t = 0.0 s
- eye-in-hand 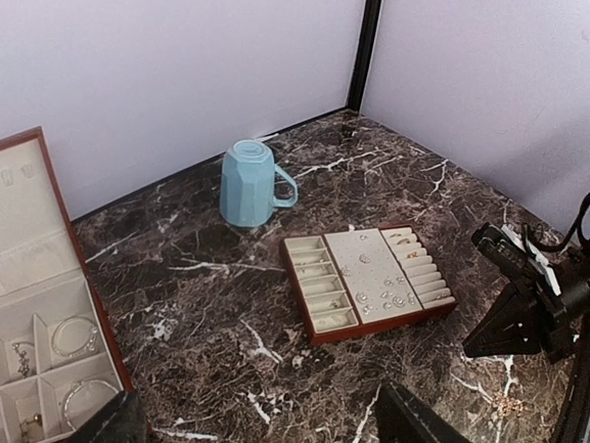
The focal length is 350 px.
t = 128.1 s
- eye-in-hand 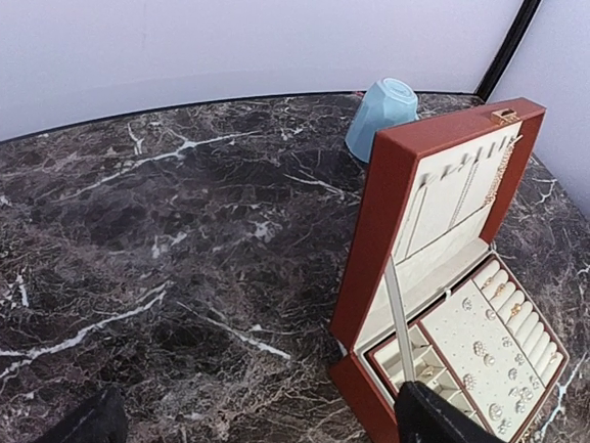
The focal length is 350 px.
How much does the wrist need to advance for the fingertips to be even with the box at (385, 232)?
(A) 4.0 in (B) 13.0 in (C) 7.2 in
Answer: (A)
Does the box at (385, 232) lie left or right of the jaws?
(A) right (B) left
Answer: (A)
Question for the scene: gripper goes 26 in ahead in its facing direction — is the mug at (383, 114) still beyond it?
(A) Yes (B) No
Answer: (B)
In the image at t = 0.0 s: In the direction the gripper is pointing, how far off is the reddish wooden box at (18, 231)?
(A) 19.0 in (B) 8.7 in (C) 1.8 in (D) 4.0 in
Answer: (B)
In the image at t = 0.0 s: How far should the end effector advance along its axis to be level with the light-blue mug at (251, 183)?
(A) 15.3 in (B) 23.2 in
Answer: (A)
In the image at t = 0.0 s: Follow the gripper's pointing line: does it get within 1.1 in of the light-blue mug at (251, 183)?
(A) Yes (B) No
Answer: (B)
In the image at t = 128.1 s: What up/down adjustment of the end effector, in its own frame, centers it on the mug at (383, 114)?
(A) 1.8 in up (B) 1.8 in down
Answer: (A)
